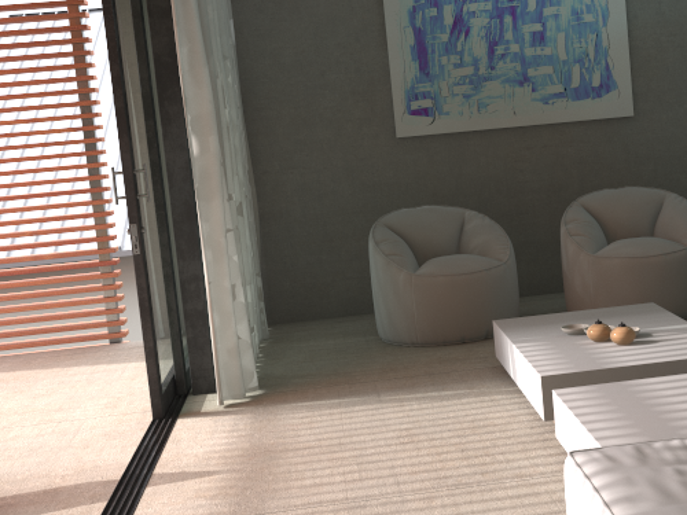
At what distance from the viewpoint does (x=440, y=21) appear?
27.8ft

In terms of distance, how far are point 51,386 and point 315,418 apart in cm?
225

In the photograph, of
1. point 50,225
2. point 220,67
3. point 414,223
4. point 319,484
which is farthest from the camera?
point 50,225

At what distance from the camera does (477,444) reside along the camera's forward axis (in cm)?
511

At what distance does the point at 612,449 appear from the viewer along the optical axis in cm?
344

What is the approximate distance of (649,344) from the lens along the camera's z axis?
18.1ft

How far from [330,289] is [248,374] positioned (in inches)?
88.0

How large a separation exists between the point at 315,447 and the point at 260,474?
0.39 m

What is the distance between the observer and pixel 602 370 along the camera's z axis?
513 cm

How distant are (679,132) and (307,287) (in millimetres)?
2914

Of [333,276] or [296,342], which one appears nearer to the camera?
[296,342]

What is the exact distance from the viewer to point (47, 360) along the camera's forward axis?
27.5ft

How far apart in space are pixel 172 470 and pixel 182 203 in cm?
176

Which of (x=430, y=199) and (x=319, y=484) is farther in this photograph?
(x=430, y=199)

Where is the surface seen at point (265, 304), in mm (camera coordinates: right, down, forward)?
(-540, 329, 8696)

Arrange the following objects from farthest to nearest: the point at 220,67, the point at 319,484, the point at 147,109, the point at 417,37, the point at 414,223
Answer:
the point at 417,37, the point at 414,223, the point at 220,67, the point at 147,109, the point at 319,484

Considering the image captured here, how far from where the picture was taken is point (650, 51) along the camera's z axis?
8.54 metres

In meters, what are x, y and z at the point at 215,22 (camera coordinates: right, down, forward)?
(-0.75, -1.38, 7.24)

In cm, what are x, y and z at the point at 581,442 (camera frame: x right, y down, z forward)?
(86, 67, 434)

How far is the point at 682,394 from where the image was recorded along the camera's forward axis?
4.55m

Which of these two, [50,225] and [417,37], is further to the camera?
[50,225]

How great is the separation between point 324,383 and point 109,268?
8.82 feet

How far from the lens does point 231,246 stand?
647 centimetres
